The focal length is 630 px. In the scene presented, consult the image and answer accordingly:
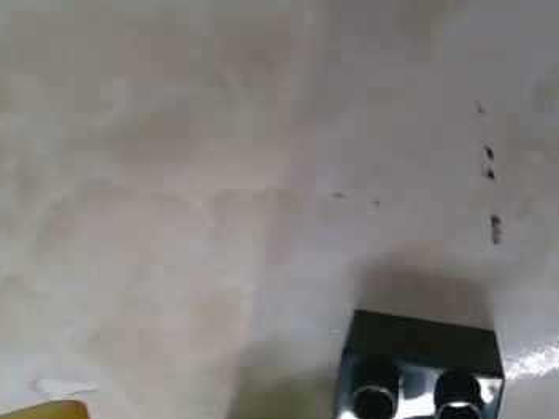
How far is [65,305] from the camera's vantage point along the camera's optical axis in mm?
156

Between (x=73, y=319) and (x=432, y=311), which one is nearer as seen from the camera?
(x=432, y=311)

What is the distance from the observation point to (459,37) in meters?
0.12

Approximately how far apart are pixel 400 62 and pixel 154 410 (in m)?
0.10

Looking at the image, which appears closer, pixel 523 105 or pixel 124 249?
pixel 523 105

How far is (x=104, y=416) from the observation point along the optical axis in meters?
0.16

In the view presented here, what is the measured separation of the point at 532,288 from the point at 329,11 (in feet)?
0.23

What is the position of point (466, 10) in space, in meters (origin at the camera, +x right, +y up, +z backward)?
(0.036, 0.038, -0.116)

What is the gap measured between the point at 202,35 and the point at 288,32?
0.02 metres

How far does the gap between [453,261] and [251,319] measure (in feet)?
0.16

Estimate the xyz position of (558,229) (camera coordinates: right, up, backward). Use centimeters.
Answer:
(5.7, -0.4, -12.3)

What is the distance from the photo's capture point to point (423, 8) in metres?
0.12

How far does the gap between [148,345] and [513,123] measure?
0.10m

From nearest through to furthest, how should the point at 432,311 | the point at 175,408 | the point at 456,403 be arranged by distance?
1. the point at 456,403
2. the point at 432,311
3. the point at 175,408

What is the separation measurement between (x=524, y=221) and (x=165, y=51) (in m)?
0.08

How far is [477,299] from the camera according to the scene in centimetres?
13.1

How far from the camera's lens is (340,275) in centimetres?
13.7

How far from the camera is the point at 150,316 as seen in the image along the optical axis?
15.1cm

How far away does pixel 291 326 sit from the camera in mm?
143

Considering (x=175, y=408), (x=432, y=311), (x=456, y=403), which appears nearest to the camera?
(x=456, y=403)

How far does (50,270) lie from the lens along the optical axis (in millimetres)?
154

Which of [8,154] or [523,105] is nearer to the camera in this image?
[523,105]

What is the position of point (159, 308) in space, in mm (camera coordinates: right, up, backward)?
(-28, -23, -150)
